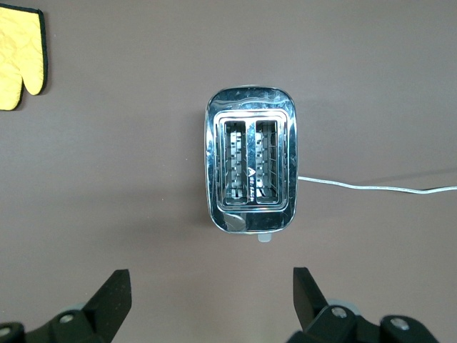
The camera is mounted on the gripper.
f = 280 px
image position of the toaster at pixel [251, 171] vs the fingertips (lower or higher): Higher
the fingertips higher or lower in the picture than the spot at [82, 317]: Higher
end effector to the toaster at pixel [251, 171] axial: 31.0cm
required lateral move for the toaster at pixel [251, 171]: Right
